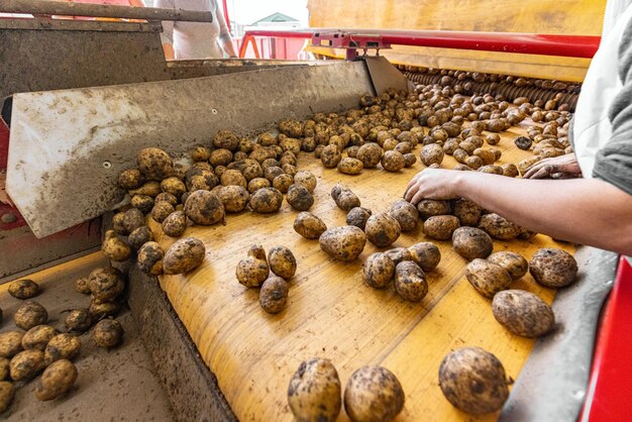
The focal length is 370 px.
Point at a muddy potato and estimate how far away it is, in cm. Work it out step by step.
Location: (474, 381)
Opposite edges: (445, 356), (502, 405)
Apparent size = sqrt((502 - 445)^2 + (405 - 356)^2) = 75 px
True size ≈ 9.3 cm
Distance from the camera = focal length * true size / apparent size = 370 * 9.3 / 75 = 45.9 cm
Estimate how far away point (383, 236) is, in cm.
71.9
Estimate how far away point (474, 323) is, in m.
0.592
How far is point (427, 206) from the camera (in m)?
0.787
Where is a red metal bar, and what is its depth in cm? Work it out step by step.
Location: (465, 40)
Opposite edges: (247, 31), (596, 46)
Apparent size = sqrt((596 - 247)^2 + (46 - 31)^2) = 349 px
True size ≈ 120.4 cm
Distance from the camera = focal length * true size / apparent size = 370 * 120.4 / 349 = 127.6 cm
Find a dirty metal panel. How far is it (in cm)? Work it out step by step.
Location: (143, 117)
Opposite edges: (7, 172), (364, 69)
Apparent size = sqrt((364 - 7)^2 + (172 - 69)^2) = 372 px
True size ≈ 86.8 cm
Distance from the camera = focal length * true size / apparent size = 370 * 86.8 / 372 = 86.3 cm
